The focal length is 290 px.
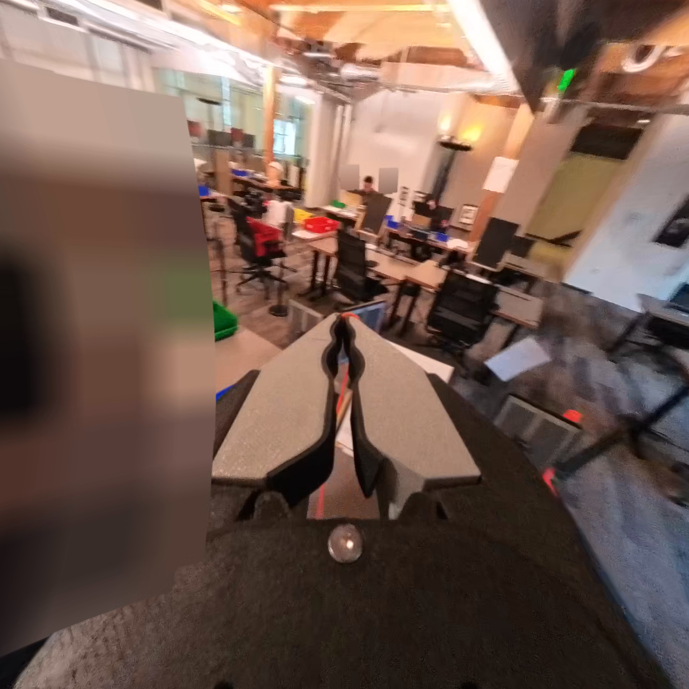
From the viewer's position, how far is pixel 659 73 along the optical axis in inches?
157.23

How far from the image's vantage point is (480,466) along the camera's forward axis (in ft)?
0.219

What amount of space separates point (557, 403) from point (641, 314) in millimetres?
1918

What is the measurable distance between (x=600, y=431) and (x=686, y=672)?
1.647 meters

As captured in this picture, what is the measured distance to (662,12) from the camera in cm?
306.1

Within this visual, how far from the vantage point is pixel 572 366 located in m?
3.530

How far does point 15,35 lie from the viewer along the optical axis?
406.8 centimetres

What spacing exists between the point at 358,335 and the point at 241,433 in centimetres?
6.0

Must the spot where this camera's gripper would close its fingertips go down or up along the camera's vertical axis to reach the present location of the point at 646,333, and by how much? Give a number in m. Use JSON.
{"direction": "up", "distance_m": 0.150}

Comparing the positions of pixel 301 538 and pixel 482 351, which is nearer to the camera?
pixel 301 538

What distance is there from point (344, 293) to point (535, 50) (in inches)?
110.66

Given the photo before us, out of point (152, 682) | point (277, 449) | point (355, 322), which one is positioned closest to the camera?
point (152, 682)

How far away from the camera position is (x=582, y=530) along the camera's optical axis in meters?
1.846

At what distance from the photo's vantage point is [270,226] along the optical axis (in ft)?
10.863

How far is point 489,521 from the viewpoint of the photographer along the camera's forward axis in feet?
0.186

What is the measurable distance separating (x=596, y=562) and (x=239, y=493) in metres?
2.553

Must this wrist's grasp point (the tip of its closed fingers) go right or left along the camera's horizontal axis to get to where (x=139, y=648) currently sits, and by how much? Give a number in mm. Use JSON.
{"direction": "left", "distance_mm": 27}

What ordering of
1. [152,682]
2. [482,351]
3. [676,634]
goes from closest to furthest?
1. [152,682]
2. [676,634]
3. [482,351]

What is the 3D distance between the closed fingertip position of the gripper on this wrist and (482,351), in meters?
3.695

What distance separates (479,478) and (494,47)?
160.57 inches

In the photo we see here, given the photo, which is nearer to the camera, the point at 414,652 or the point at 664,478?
the point at 414,652

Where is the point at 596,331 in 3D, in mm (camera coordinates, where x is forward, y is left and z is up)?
(4504, -3928, 204)

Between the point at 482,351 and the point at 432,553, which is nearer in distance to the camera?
the point at 432,553

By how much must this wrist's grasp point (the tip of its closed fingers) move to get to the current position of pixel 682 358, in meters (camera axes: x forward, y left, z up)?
(2.234, -2.793, -0.131)

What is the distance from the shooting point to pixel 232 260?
438.8 centimetres

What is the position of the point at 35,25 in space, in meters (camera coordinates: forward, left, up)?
(4.150, 4.438, 4.578)

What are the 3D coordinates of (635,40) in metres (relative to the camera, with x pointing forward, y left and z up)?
(3.227, -3.251, 3.399)
